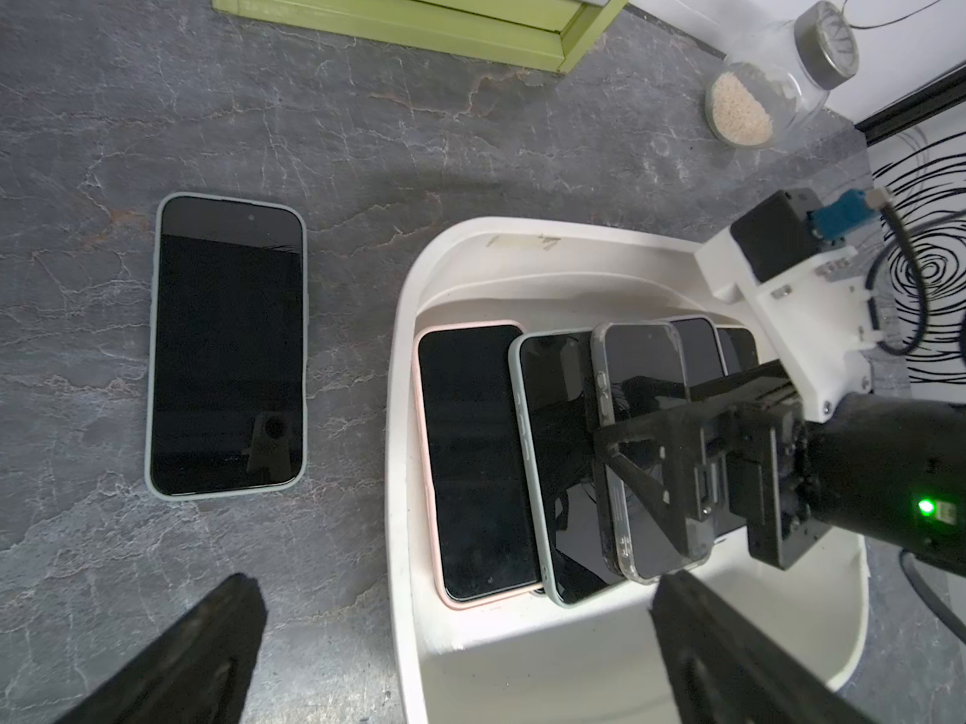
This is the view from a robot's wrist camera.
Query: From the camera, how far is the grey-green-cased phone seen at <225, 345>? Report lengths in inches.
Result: 8.9in.
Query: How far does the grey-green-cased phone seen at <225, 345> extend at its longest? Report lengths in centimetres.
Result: 15.2cm.
